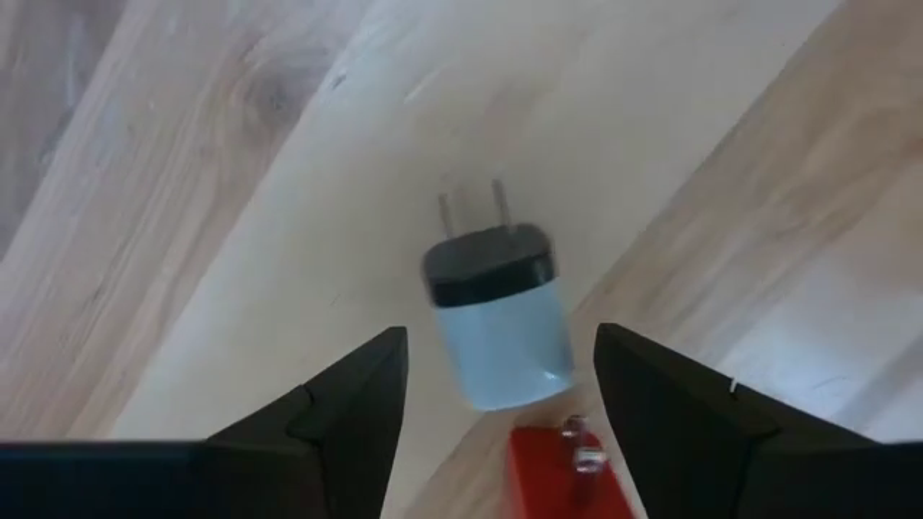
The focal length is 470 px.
What do the fingertips have to move, sideways, up/down and forward/back, to reach the unlabelled plug adapter seen at (x=488, y=267), in centimetres? Positive means right and up and forward.
=> (-0.5, 2.1, -0.5)
